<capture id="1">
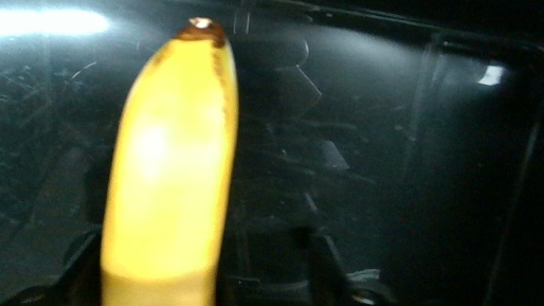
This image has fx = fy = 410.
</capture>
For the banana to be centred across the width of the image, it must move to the right.
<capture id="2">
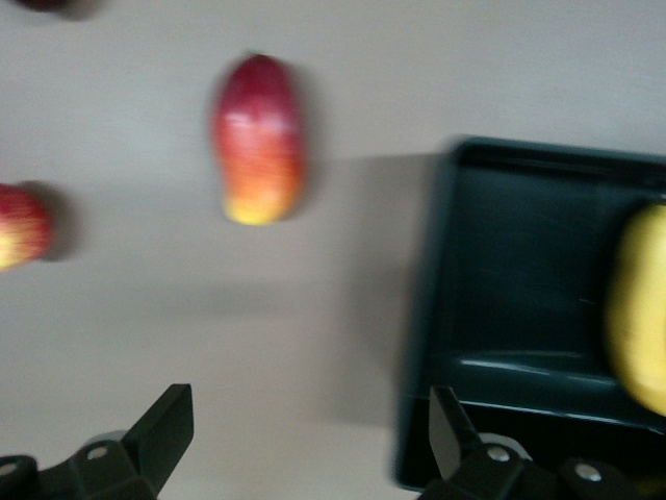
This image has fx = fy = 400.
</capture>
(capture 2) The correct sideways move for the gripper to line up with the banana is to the right.
